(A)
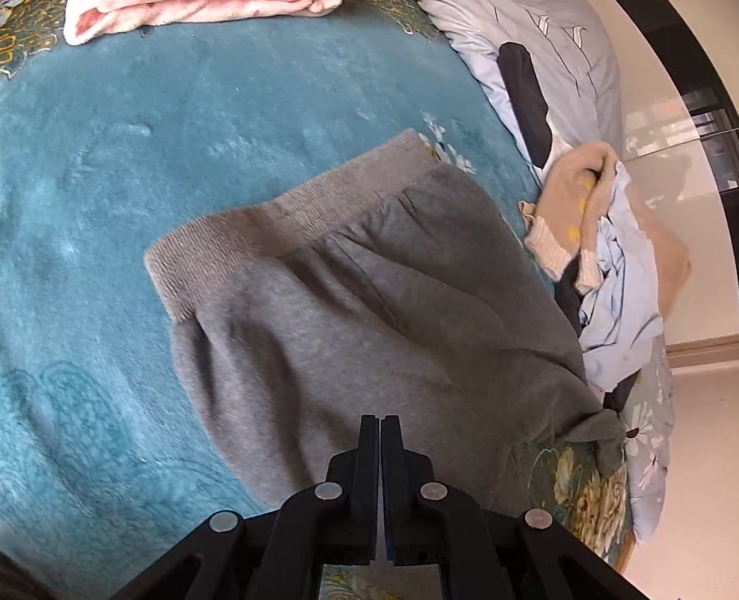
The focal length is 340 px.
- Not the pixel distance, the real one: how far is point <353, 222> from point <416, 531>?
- Straight line: 19.5 cm.
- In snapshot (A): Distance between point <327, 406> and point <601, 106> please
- 104.0 cm
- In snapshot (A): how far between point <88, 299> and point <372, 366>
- 16.5 cm or so.
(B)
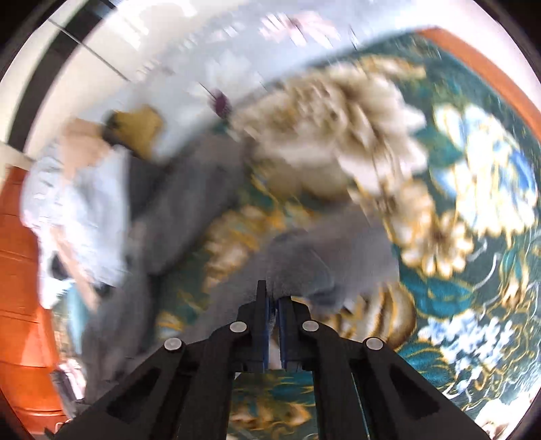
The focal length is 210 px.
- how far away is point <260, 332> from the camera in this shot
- About 7.6 cm.
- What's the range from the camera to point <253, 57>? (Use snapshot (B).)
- Around 28.6 cm.
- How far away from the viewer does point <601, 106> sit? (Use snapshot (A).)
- 66.2 cm, roughly.
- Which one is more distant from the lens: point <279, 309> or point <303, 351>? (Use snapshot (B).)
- Point <279, 309> is the farther one.
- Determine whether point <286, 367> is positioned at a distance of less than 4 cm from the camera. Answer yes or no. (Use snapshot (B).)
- No.
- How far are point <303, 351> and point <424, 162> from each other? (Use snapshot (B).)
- They're about 17.3 cm apart.
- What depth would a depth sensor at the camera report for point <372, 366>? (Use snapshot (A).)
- About 18.7 cm from the camera.
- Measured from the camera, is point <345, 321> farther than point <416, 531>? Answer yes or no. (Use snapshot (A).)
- Yes.
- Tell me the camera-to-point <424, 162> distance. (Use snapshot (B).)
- Around 13.5 cm.
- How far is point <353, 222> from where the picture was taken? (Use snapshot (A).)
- It's about 22.4 cm away.
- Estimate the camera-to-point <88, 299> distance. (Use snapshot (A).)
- 13.1 cm or so.
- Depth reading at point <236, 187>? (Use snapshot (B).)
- It's roughly 24.7 cm from the lens.
